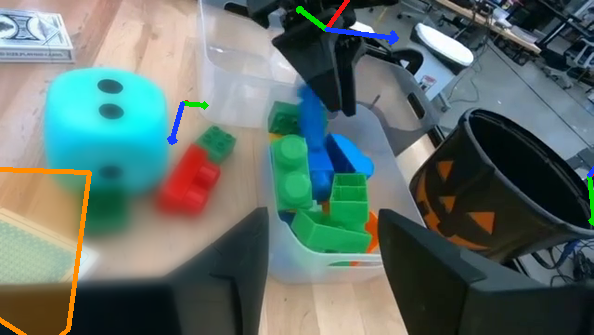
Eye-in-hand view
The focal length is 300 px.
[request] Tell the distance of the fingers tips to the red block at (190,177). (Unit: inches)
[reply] Approximately 7.7 in.
